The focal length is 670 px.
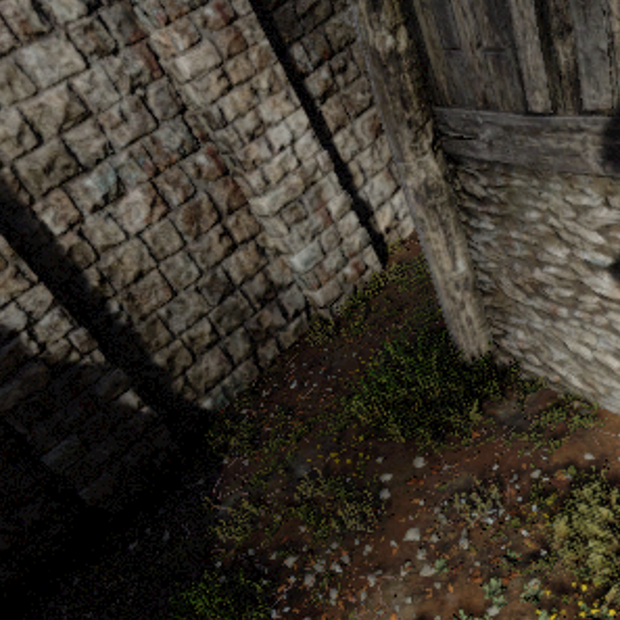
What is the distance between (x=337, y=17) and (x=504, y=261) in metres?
5.92

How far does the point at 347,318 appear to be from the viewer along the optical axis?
10.1 metres

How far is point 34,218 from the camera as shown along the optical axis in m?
8.11

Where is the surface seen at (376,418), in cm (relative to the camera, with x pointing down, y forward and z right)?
(125, 744, 78)

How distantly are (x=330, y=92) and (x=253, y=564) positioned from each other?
7.00 m

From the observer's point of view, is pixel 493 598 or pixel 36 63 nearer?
pixel 493 598

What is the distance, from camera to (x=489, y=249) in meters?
6.22

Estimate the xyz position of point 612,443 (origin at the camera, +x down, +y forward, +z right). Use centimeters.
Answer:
(120, 567, 270)

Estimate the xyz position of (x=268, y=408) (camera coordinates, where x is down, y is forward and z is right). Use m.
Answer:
(1.39, 9.23, -0.55)

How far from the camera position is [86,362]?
8208 millimetres

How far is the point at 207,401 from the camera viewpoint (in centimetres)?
968

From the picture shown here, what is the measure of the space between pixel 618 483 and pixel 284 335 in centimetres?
596

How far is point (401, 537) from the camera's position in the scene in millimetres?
6036

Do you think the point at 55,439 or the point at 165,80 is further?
the point at 165,80

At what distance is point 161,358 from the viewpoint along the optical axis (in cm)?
921

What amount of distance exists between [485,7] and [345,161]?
19.9 ft

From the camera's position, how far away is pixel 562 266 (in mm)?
5390

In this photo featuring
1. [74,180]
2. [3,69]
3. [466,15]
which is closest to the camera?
[466,15]

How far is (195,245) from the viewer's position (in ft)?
30.6

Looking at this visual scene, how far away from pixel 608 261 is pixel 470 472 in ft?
8.13

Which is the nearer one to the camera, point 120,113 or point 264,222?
point 120,113

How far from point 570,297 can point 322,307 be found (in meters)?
5.18

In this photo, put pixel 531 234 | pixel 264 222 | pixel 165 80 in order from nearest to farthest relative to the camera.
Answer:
pixel 531 234
pixel 165 80
pixel 264 222
